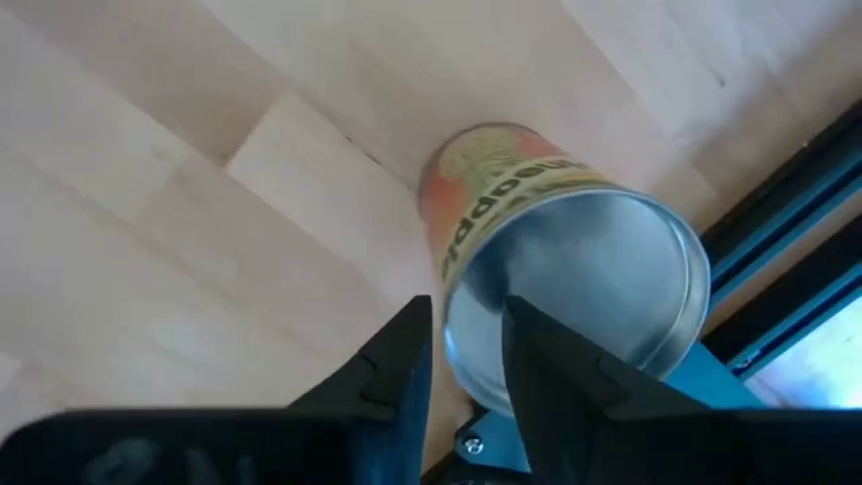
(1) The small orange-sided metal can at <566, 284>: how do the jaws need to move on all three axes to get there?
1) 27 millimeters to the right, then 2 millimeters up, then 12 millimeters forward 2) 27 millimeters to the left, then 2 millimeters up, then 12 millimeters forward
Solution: 1
